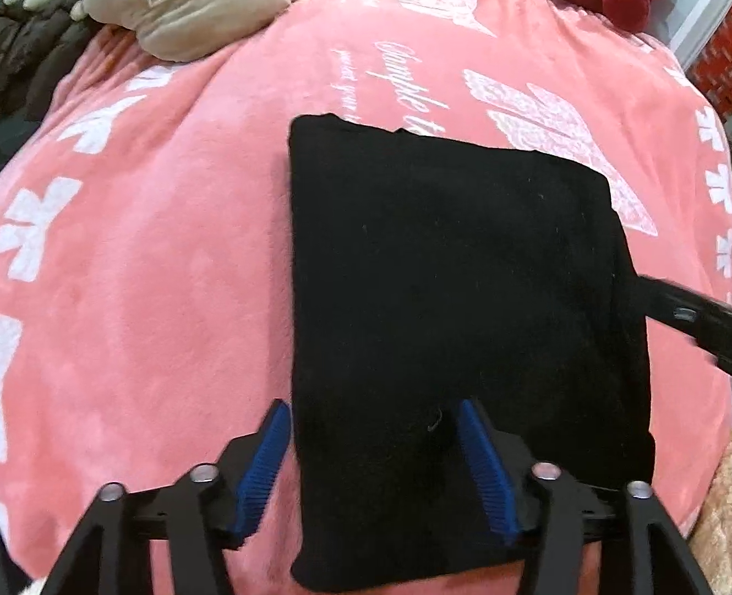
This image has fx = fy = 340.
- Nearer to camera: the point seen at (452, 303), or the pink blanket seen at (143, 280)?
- The point seen at (452, 303).
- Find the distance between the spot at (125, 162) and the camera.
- 0.244 meters.
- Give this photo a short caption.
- Folded black fabric on pink bedding
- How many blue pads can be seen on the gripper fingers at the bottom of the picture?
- There are two blue pads.
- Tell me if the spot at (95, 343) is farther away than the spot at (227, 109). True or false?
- False.
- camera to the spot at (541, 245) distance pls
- 0.166 meters.
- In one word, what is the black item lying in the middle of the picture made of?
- Fabric
